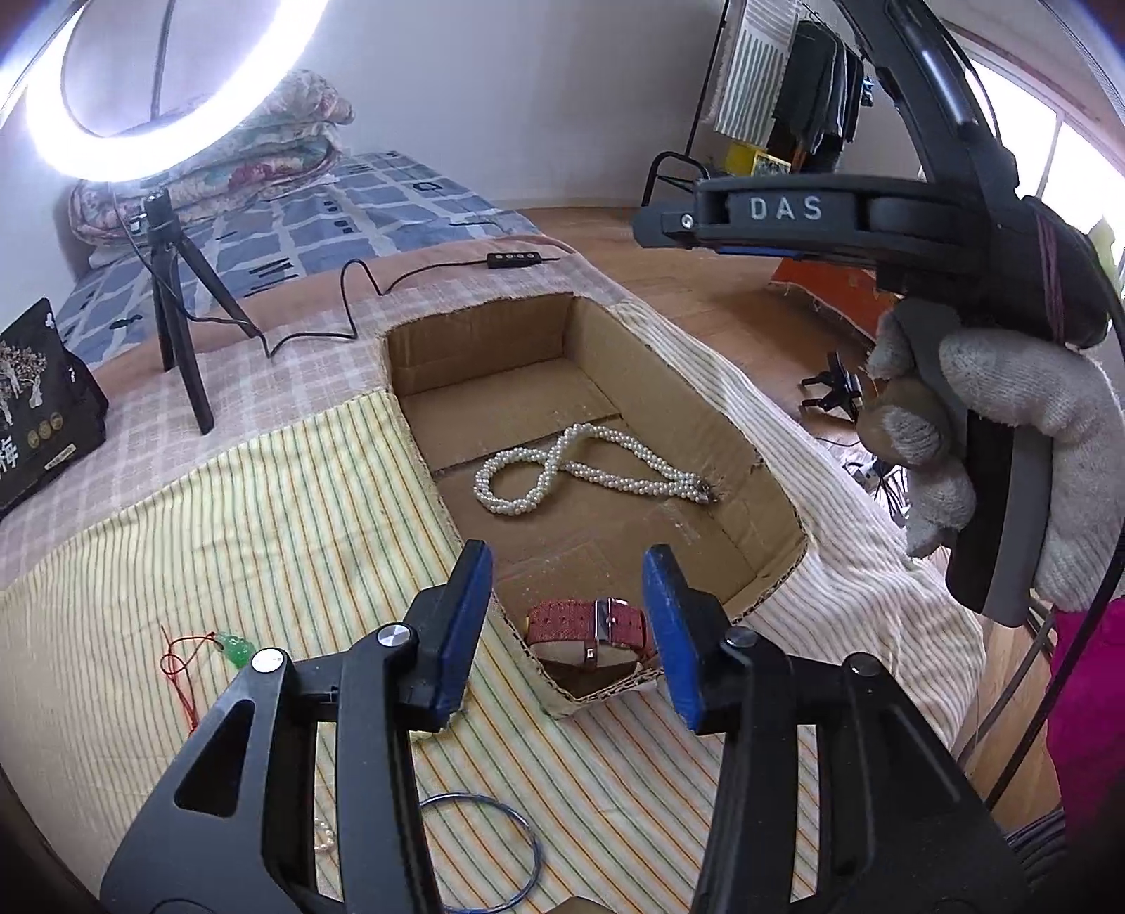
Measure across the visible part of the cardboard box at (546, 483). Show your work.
Actual size ≈ 17.3 cm
Edges: (460, 532), (700, 398)
Apparent size = sqrt((700 - 460)^2 + (532 - 398)^2) = 275 px
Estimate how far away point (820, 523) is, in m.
0.296
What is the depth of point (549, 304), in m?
0.330
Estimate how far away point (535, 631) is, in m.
0.160
